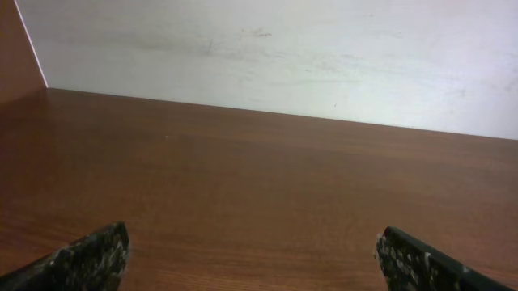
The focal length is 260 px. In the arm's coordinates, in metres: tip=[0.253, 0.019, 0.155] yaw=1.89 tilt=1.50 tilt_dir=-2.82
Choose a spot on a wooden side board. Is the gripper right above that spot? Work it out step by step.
Wooden side board: at (254, 195)
Where the gripper would land: below the picture
Gap right in the picture: about 0.006 m
Gap up in the picture: about 0.219 m
Picture right, in the arm's axes = (cos(yaw), sin(yaw)) = (cos(1.89), sin(1.89)) = (-0.314, 0.949)
Picture up, in the arm's axes = (-sin(yaw), cos(yaw)) = (-0.949, -0.314)
Move = gap right * picture right + gap up * picture up = 0.006 * (-0.314, 0.949) + 0.219 * (-0.949, -0.314) = (-0.210, -0.063) m
Goal = tip + move = (0.253, 0.019) + (-0.210, -0.063) = (0.043, -0.044) m
Length of the move = sqrt((-0.210)^2 + (-0.063)^2) = 0.219 m
Lined up (within 0.02 m)? 0.219 >= 0.02, so no
